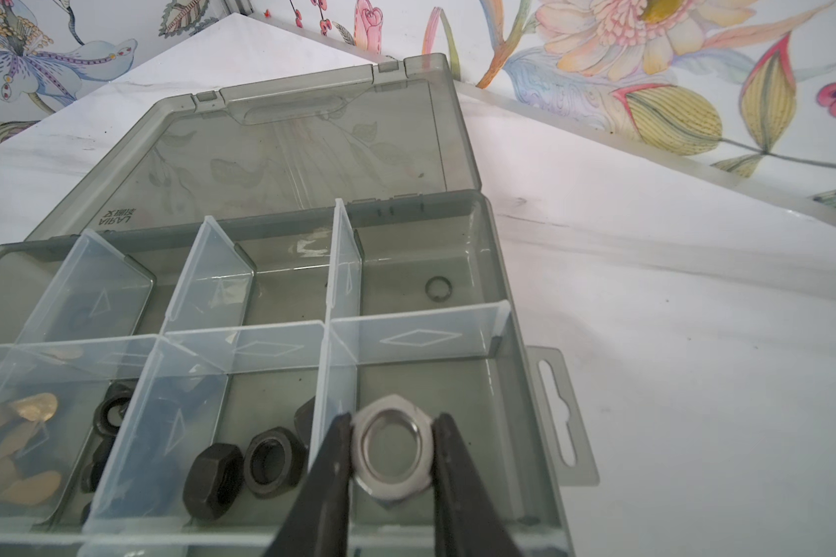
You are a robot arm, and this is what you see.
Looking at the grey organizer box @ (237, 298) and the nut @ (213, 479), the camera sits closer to the nut.
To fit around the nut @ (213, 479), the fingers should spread 2 cm.
